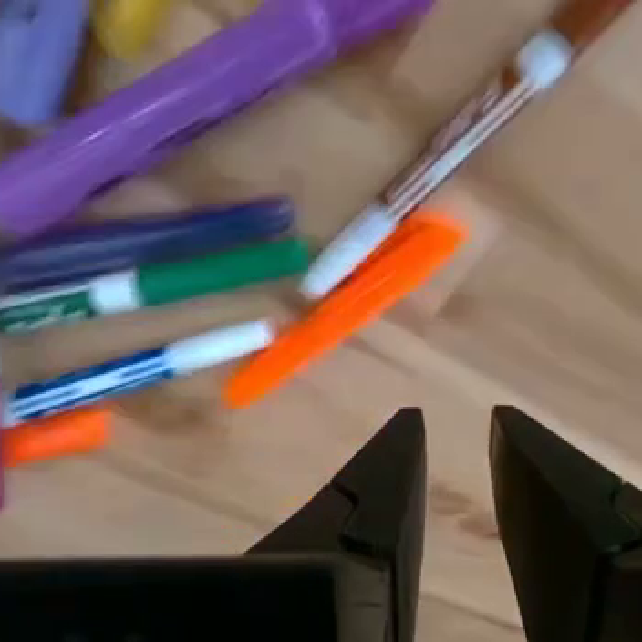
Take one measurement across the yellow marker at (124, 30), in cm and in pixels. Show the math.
True size: about 1.4 cm
Opposite edges: (93, 30), (155, 30)
Size in pixels = 155 - 93 = 62 px
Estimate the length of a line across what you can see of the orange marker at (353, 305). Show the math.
True size: about 8.5 cm
Opposite edges: (241, 406), (450, 219)
Size in pixels = sqrt((450 - 241)^2 + (406 - 219)^2) = 280 px
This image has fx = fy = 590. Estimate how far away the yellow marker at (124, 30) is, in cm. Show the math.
Depth = focal length * true size / size in pixels = 590 * 1.4 / 62 = 13.3 cm
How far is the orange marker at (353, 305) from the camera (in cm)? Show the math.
Depth = focal length * true size / size in pixels = 590 * 8.5 / 280 = 17.9 cm
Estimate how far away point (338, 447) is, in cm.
20.1
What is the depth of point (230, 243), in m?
0.162
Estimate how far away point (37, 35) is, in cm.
13.0
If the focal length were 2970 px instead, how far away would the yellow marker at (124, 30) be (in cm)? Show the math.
Depth = focal length * true size / size in pixels = 2970 * 1.4 / 62 = 67.1 cm
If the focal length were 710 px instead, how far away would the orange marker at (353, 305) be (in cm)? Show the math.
Depth = focal length * true size / size in pixels = 710 * 8.5 / 280 = 21.6 cm
